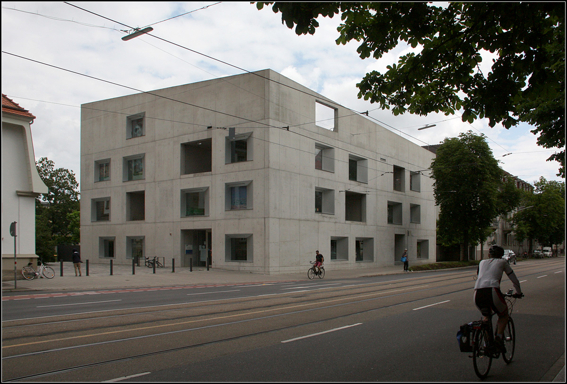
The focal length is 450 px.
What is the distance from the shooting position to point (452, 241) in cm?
5088

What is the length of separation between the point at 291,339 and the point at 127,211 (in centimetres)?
3278

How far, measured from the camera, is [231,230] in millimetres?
31562

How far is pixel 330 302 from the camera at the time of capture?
13836mm

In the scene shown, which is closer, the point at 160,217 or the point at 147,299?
the point at 147,299

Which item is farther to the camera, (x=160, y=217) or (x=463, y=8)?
(x=160, y=217)

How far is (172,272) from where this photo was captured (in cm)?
2902

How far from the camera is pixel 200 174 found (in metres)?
33.5

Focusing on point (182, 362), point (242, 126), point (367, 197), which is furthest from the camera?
point (367, 197)

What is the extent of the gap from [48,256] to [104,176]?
8.32m

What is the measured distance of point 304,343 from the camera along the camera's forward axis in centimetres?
792

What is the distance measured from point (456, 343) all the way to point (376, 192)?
34.2m

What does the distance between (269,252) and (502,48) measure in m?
23.3

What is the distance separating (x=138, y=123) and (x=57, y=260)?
60.1 feet

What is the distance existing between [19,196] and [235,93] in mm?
15519

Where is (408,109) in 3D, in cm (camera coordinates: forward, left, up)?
(1050, -292, 191)

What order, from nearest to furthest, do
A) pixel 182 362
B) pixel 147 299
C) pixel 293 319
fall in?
pixel 182 362 < pixel 293 319 < pixel 147 299

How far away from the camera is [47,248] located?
3588cm

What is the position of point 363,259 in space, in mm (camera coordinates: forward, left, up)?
(40250, -7134, -6019)

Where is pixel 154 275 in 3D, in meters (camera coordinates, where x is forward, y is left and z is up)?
(26.64, 7.62, -4.93)

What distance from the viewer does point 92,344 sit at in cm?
776

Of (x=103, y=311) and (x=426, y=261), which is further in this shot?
(x=426, y=261)

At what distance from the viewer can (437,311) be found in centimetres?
1221
